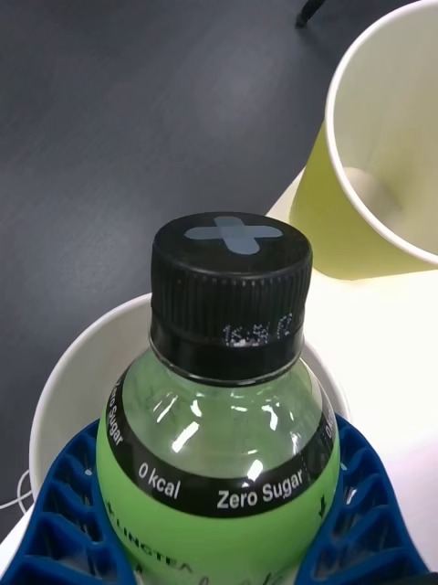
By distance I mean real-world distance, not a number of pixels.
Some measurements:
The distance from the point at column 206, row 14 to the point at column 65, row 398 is 160 cm.
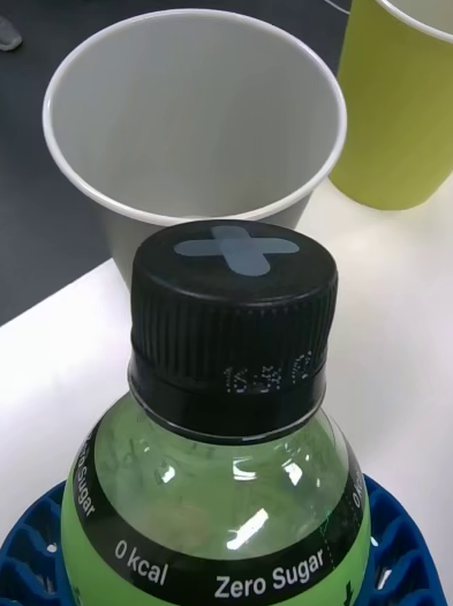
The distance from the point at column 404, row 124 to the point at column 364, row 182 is 10 cm.
